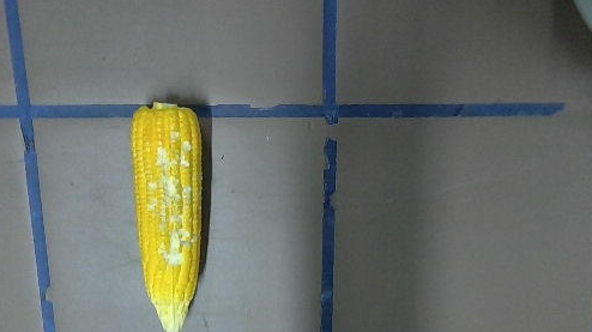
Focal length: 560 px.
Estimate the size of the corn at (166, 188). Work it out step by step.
Actual size: about 18.3 cm
Endpoints: (166, 104), (166, 330)
Size in pixels = 330 - 104 = 226 px
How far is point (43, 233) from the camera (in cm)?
46.7
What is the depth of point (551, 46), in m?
0.429
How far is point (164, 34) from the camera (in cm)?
42.4
